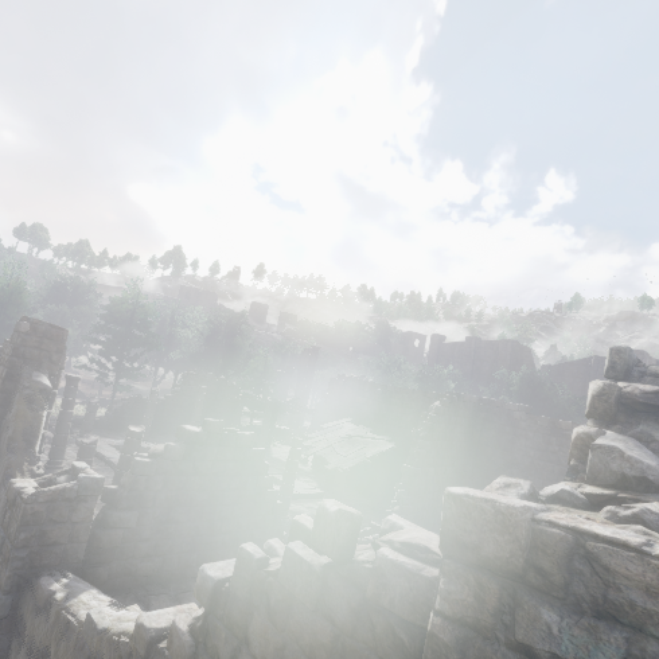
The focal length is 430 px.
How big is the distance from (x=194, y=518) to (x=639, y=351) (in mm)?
42988

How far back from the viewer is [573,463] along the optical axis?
11.6ft

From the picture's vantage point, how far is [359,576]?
11.0 ft

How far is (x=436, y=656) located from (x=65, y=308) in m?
57.9

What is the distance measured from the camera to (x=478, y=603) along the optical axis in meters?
2.42

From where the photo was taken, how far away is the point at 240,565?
14.1ft

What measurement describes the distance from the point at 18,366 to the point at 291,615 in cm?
1253

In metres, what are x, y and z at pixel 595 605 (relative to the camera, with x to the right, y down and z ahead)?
(1.31, 1.37, 2.06)

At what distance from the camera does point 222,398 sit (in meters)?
32.7

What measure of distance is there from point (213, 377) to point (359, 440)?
604 inches

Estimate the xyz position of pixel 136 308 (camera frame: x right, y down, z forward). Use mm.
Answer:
(-16870, -1630, 37541)

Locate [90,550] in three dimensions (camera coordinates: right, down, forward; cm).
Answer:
(-537, 502, 936)

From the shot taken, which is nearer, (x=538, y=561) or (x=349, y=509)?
(x=538, y=561)

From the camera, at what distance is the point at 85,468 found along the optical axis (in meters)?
9.64

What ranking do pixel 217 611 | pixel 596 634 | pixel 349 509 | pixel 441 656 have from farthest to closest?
1. pixel 217 611
2. pixel 349 509
3. pixel 441 656
4. pixel 596 634

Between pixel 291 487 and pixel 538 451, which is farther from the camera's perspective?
pixel 538 451

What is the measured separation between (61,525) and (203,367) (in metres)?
50.3

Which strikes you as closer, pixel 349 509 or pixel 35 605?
pixel 349 509

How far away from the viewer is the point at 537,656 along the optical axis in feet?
7.10

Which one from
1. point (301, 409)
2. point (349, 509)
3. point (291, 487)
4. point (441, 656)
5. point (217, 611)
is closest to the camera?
point (441, 656)

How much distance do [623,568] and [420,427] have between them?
18.5 meters

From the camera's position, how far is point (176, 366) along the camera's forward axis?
62.5 metres

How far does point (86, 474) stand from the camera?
9298mm
